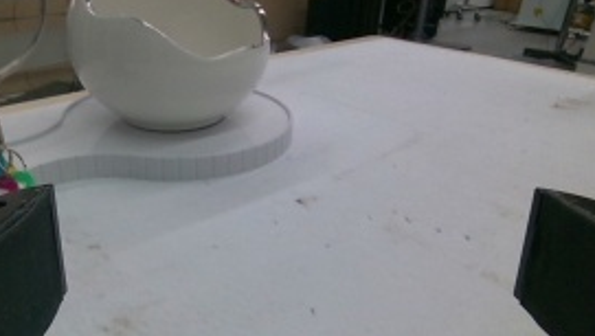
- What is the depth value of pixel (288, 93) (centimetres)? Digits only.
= 45.7
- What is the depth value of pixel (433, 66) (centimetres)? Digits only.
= 60.3
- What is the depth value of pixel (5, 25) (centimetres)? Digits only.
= 162.9
